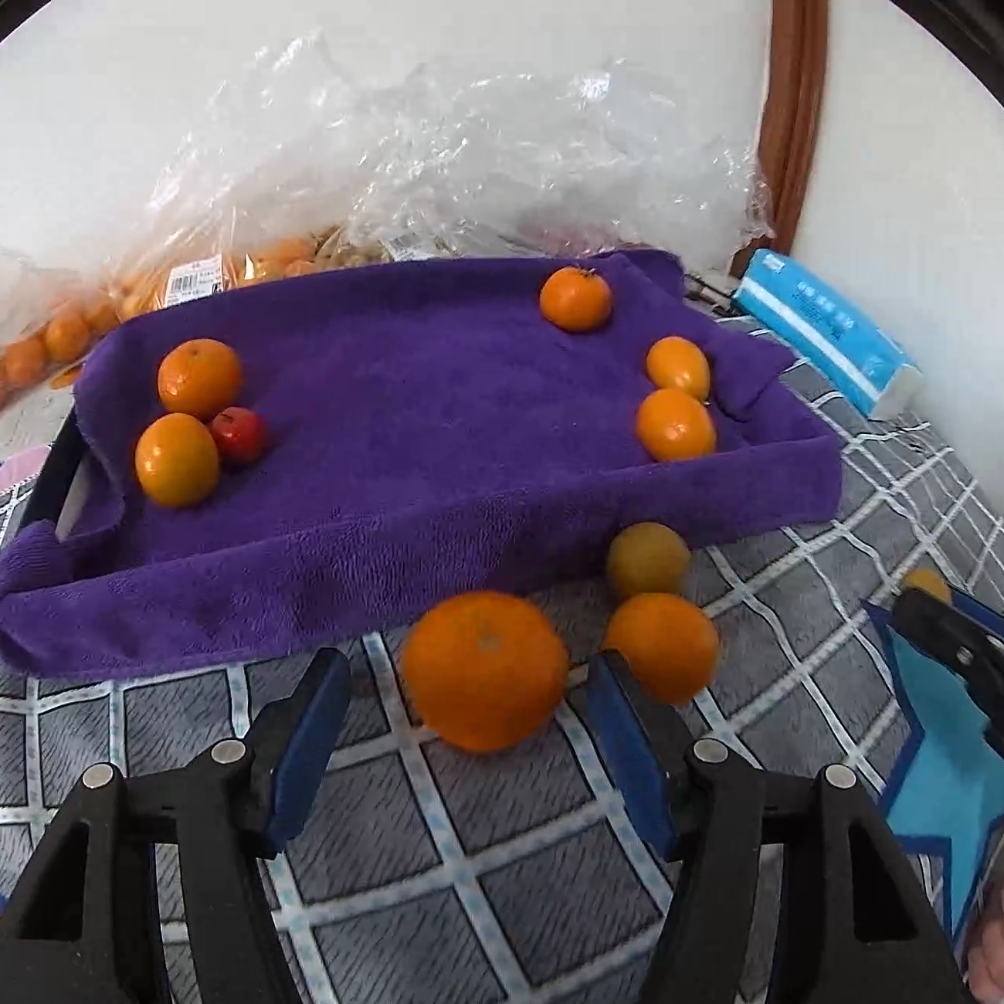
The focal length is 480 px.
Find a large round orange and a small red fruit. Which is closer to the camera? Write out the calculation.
Large round orange: at (483, 663), depth ≈ 10.2 cm
Small red fruit: at (239, 433), depth ≈ 16.2 cm
Depths: 10.2 < 16.2
Closer: large round orange
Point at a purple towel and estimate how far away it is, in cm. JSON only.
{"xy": [458, 444], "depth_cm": 18.6}
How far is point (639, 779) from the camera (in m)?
0.075
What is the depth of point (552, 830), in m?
0.100
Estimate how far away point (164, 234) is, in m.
0.244
